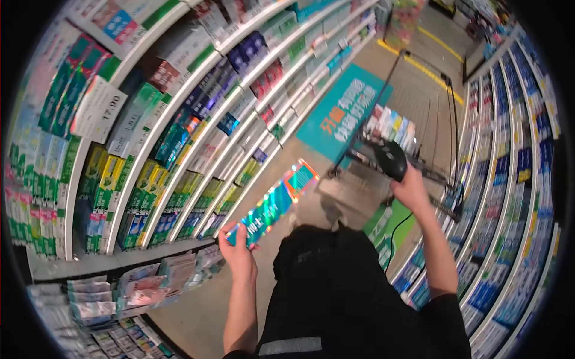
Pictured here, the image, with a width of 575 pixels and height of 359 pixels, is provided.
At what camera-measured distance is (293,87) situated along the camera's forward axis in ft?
3.502

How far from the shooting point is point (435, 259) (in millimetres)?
258

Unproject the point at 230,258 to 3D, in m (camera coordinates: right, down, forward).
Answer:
(-0.114, 0.158, 0.339)

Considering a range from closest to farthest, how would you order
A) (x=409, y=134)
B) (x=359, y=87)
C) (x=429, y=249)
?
1. (x=429, y=249)
2. (x=409, y=134)
3. (x=359, y=87)

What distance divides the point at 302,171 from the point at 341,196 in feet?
3.621

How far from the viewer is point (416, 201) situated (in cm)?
29.9

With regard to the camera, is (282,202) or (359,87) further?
(359,87)

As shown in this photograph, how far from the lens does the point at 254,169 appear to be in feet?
4.288

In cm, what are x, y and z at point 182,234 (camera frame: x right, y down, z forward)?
(-65.7, 34.0, 100.4)

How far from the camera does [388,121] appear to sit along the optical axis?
884mm

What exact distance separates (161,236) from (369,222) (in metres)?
1.434

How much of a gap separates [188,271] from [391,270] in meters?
1.431

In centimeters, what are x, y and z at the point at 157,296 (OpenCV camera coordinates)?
(-56.4, 50.8, 53.8)

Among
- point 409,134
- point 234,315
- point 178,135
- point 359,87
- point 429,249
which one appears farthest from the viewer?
point 359,87

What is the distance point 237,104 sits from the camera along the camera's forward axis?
76.3 centimetres

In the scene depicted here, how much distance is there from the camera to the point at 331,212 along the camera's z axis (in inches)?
54.52

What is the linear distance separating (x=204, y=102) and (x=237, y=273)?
58.3 cm

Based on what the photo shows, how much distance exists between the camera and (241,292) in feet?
1.046

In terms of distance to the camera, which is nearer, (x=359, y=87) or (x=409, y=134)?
(x=409, y=134)

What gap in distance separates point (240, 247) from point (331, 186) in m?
1.167

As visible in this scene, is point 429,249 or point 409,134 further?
point 409,134

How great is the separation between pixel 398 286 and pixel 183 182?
150.6cm

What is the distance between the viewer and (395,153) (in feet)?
1.117
